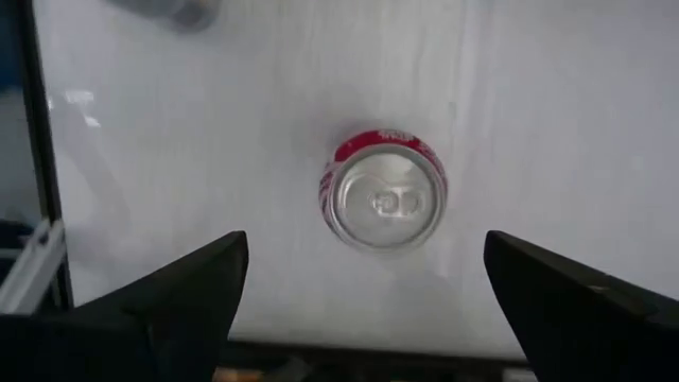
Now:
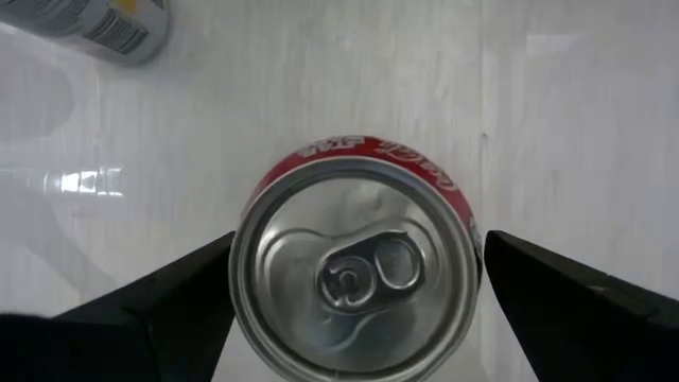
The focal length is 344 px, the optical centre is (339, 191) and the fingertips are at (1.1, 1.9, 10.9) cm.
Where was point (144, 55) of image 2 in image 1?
[198, 26]
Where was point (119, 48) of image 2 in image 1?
[185, 24]
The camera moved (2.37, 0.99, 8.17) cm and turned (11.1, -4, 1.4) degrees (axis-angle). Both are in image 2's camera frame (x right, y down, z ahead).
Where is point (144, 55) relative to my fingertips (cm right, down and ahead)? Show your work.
Match in image 1: (198, 26)
Lens distortion: small
Corrected for the turn = (198, 26) rotated by (-11.1, 4, -1.4) degrees = (231, 108)
Disparity in x = 231 - 144 = 87 px
Pixels from centre = 231 - 339 = -108 px
Depth = (focal length * move right - pixels from centre * move ahead) / disparity = (344 * 2.37 - (-108) * 8.17) / 87 = (815.28 - (-882.36)) / 87 = 1697.64 / 87 = 19.5 cm
Right of the camera ≈ -11.2 cm
Down from the camera ≈ -7.8 cm
From the fingertips = (right, down, depth) - fingertips = (-11.2, -7.8, 19.5) - (1.1, 1.9, 10.9) = (-12.3, -9.7, 8.6) cm
Between the fingers? no
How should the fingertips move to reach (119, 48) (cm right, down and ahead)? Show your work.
Match in image 1: (185, 24)
Lens distortion: small
Corrected for the turn = (185, 24) rotated by (-11.1, 4, -1.4) degrees = (219, 106)
Disparity in x = 219 - 119 = 100 px
Pixels from centre = 219 - 339 = -120 px
Depth = (focal length * move right - pixels from centre * move ahead) / disparity = (344 * 2.37 - (-120) * 8.17) / 100 = (815.28 - (-980.4)) / 100 = 1795.68 / 100 = 18.0 cm
Right of the camera ≈ -11.7 cm
Down from the camera ≈ -7.6 cm
From the fingertips = (right, down, depth) - fingertips = (-11.7, -7.6, 18.0) - (1.1, 1.9, 10.9) = (-12.8, -9.5, 7.1) cm
Between the fingers? no
